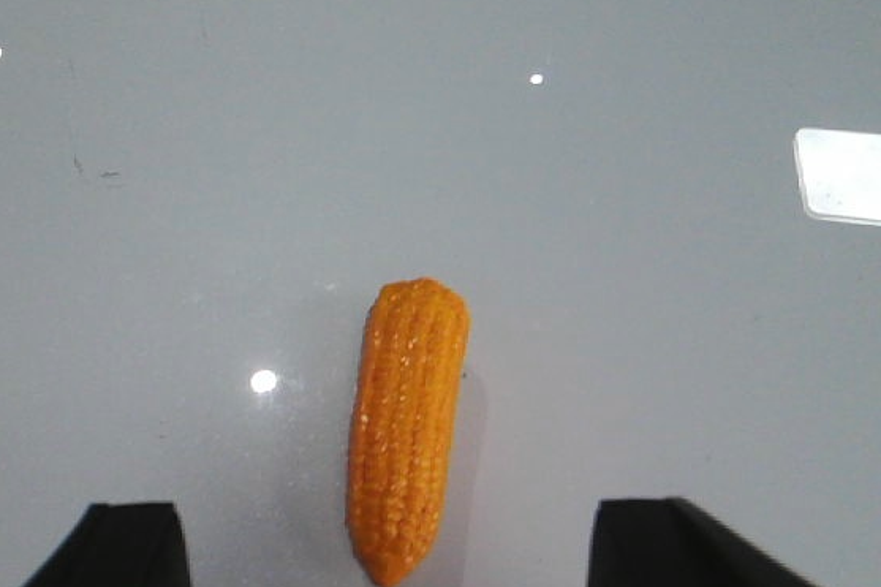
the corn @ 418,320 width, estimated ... 40 millimeters
